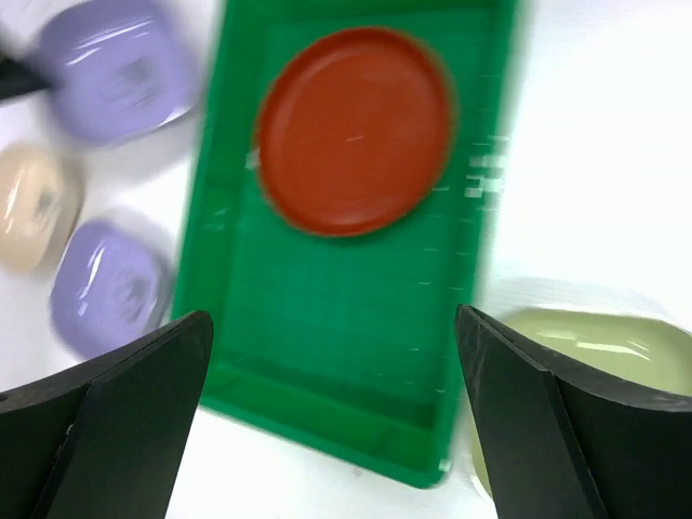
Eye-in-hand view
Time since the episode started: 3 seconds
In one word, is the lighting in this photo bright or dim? Bright
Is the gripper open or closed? The gripper is open.
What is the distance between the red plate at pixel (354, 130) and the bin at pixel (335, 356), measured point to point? 190 millimeters.
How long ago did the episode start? 3 seconds ago
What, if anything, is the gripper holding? It isn't holding anything.
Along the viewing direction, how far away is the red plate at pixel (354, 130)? 356 millimeters.
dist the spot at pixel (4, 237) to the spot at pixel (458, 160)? 559 millimeters.
